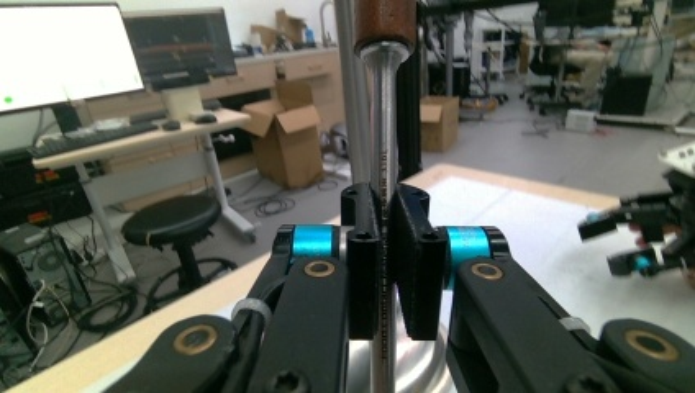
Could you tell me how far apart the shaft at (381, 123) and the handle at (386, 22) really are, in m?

0.03 m.

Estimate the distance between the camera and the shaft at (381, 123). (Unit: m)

0.11 m.

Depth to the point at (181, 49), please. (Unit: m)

1.67 m.

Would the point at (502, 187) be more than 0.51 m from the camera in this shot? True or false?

True.

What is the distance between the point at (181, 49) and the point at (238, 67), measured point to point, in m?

1.04 m.

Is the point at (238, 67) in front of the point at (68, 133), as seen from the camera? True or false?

False.

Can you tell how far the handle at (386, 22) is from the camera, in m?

0.11 m.

